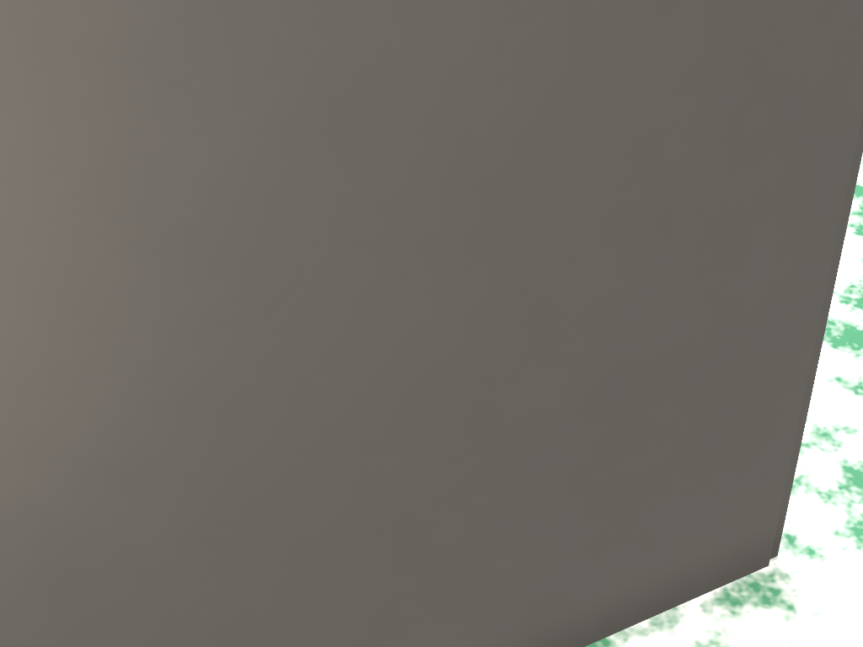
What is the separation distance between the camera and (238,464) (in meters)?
0.743

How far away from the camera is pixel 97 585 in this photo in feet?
2.435

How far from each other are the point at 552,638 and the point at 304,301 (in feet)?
0.994

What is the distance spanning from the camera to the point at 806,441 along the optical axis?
1.082 meters

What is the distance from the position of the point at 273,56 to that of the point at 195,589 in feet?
0.823

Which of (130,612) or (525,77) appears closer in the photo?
(525,77)

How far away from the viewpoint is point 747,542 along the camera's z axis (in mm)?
979

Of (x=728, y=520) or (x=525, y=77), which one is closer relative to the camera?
(x=525, y=77)

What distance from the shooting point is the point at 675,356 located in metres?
0.852

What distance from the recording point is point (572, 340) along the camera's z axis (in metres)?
0.807

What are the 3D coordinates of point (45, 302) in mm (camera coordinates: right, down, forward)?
(-135, -8, 646)

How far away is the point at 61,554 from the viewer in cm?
72.2

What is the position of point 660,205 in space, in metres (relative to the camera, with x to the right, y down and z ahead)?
(0.098, -0.050, 0.785)

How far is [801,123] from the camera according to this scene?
2.629 feet

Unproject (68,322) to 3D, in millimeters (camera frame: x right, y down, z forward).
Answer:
(-129, 0, 656)

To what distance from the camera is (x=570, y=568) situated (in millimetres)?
908

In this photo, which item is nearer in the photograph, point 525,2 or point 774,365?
point 525,2

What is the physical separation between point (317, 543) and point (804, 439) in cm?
39.4

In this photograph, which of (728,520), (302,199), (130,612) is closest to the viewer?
(302,199)

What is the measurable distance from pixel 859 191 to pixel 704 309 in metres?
0.480

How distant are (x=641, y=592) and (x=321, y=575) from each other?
214 millimetres

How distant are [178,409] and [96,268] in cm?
8.2

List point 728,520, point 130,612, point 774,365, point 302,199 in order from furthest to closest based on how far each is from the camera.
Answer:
point 728,520
point 774,365
point 130,612
point 302,199
